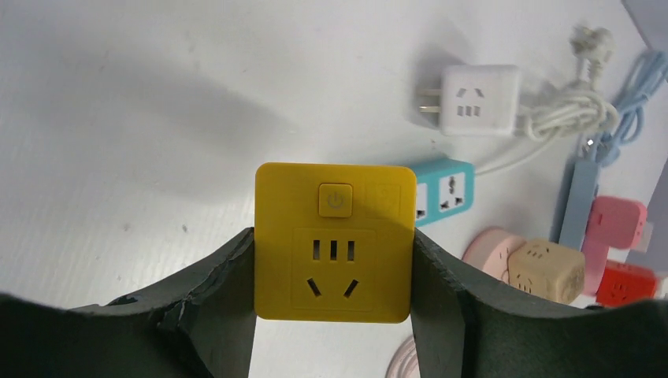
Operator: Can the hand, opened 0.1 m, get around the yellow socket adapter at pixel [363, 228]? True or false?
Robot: True.
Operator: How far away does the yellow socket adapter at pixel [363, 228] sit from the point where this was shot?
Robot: Its depth is about 0.123 m.
